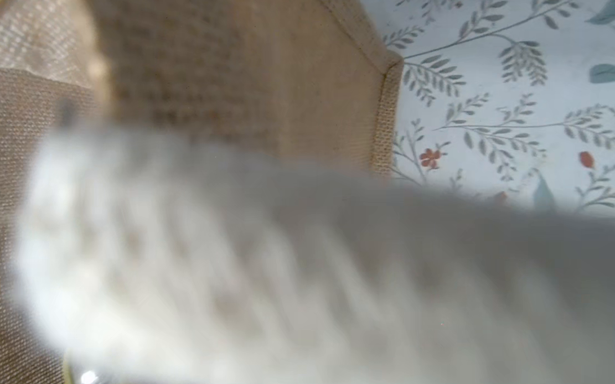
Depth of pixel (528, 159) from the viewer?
26.6cm
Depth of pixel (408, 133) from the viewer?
28.0cm
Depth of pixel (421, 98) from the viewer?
27.7cm
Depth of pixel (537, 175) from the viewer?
26.5cm
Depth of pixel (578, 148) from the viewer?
26.0cm
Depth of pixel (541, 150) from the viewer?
26.4cm
